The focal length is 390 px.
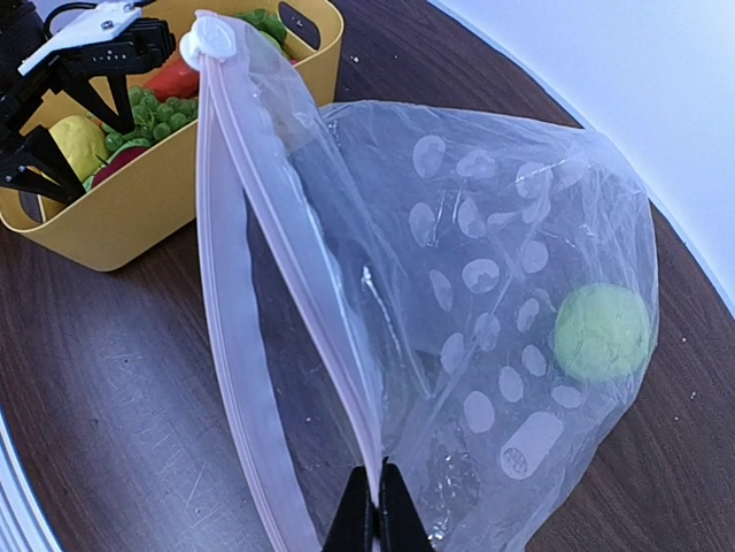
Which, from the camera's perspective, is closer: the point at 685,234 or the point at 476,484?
the point at 476,484

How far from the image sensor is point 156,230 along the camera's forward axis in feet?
0.940

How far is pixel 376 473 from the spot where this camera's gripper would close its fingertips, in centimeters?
1.5

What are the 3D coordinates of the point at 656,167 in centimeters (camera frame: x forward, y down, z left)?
(36.4, -12.5, -33.4)

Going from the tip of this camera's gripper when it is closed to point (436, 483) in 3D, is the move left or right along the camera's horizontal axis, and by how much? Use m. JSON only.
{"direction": "right", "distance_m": 0.044}

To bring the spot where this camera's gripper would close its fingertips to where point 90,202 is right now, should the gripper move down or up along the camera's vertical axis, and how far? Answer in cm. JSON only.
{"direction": "up", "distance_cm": 10.1}

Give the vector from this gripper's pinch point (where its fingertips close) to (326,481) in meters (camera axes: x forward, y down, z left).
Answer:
(0.165, 0.097, 0.036)

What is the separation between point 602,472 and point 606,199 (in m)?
0.266

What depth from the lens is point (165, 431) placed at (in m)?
0.259

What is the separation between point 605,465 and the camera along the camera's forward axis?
26.7 cm

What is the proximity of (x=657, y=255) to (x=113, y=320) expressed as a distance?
1.768 ft

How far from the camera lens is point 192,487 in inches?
9.69

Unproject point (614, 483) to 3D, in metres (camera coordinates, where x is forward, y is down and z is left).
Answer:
(0.262, 0.184, -0.212)

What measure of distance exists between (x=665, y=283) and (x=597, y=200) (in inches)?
4.62

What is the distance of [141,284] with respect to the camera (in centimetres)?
29.9

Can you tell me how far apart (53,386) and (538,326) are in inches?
16.97

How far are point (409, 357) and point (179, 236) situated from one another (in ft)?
0.731

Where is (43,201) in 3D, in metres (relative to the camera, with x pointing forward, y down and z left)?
(0.260, -0.065, 0.298)

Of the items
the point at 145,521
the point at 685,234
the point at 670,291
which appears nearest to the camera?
the point at 145,521

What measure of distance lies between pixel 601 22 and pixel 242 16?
15.35 inches

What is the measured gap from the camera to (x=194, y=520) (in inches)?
9.30

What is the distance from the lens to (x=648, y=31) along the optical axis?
0.910ft

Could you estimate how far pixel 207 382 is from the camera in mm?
276

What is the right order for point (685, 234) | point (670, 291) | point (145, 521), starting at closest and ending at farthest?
point (145, 521) → point (670, 291) → point (685, 234)

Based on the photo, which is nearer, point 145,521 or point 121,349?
point 145,521

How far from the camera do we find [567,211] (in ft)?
1.104

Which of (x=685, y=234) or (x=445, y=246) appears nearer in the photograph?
(x=445, y=246)
